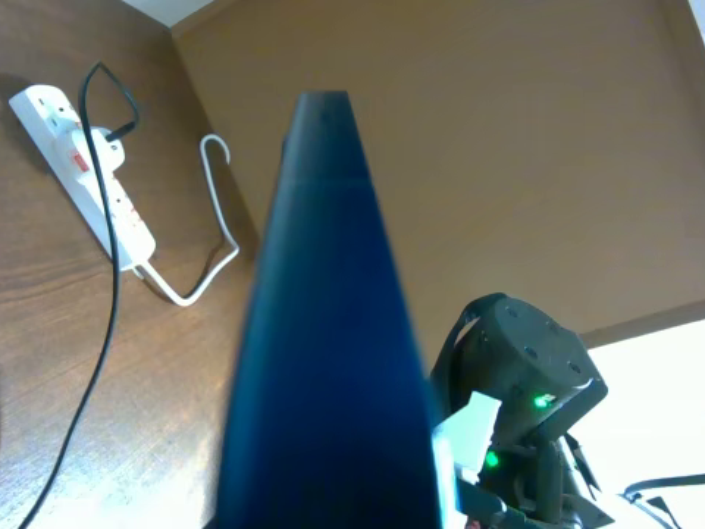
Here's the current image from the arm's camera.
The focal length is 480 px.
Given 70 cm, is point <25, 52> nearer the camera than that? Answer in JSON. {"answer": true}
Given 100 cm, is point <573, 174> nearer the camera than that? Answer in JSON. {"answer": true}
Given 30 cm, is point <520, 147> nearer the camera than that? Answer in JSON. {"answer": false}
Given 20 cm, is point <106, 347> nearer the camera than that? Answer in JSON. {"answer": false}
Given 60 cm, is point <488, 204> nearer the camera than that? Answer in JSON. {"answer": false}
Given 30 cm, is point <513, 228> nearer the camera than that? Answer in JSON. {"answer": false}
